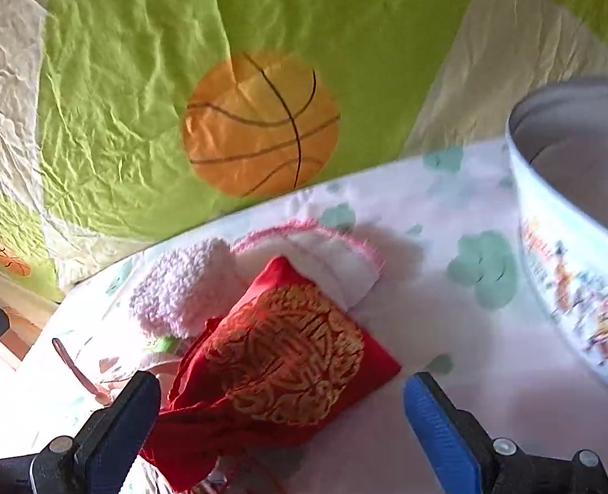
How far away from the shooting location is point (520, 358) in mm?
126

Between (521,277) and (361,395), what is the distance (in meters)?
0.110

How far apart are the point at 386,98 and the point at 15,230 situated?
0.547 m

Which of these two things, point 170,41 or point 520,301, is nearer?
point 520,301

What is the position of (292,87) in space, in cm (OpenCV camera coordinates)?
(-0.8, -13.2, 25.7)

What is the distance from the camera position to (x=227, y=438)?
4.47 inches

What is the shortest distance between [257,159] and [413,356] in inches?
9.05

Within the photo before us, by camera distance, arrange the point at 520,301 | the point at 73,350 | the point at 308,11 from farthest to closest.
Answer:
the point at 73,350
the point at 308,11
the point at 520,301

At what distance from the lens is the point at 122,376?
15.7cm

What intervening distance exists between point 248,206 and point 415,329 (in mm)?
242

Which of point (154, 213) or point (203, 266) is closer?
point (203, 266)

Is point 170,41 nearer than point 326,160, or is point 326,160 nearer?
point 170,41

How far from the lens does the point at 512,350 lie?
132 millimetres

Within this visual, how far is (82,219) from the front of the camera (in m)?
0.361

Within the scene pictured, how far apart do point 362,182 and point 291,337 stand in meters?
0.212

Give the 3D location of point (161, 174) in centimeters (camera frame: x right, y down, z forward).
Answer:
(-14.2, -7.6, 31.5)

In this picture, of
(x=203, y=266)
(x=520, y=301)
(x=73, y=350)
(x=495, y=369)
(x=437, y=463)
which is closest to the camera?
(x=437, y=463)

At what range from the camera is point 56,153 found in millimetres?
294

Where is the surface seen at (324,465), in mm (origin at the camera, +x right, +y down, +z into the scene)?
(11, 96, 126)

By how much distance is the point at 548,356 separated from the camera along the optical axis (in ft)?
0.392

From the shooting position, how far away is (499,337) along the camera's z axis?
0.141 metres

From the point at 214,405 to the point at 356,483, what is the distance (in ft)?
0.225

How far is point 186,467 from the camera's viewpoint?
103mm
